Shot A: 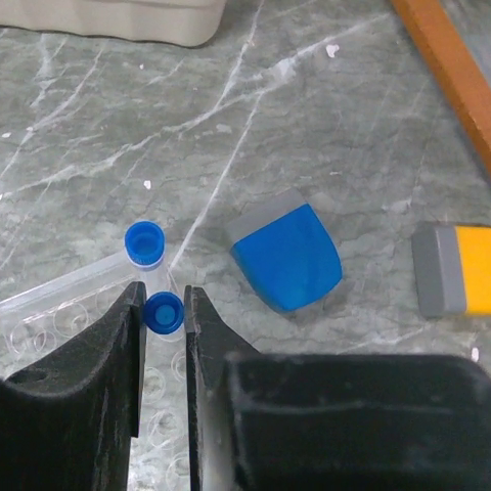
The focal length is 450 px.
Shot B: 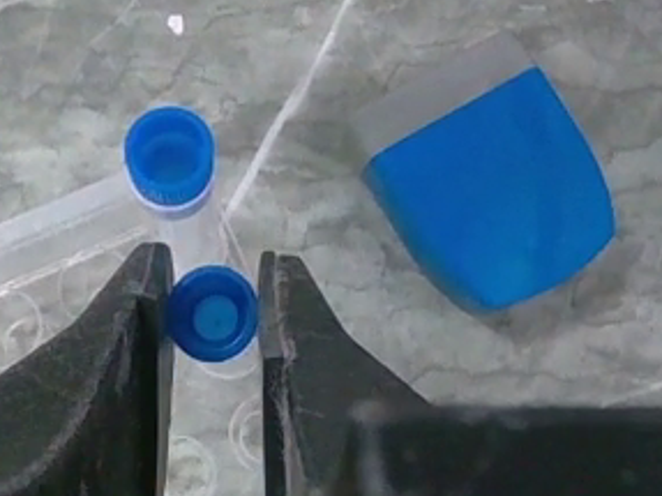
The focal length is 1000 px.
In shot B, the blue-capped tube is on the left.
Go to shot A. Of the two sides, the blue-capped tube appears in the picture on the left.
